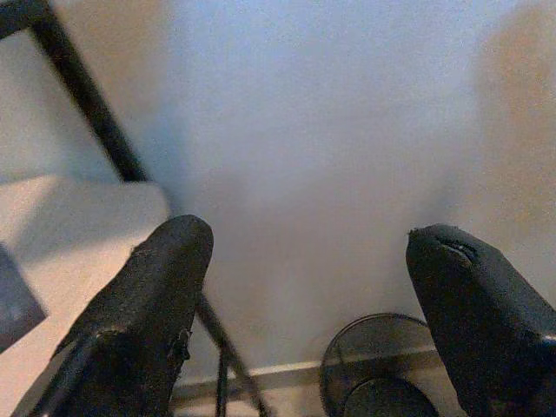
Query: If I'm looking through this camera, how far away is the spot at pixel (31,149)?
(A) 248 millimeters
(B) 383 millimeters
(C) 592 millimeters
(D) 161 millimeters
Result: B
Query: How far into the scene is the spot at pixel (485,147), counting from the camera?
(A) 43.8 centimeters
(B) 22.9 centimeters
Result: A
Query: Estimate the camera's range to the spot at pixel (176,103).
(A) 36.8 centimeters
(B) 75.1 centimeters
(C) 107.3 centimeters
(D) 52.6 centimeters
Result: A
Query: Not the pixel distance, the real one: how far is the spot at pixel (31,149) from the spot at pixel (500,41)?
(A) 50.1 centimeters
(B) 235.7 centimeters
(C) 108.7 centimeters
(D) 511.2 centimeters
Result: A
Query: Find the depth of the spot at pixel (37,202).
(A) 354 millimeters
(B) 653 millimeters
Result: A
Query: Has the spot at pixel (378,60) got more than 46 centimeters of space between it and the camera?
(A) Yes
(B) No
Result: B
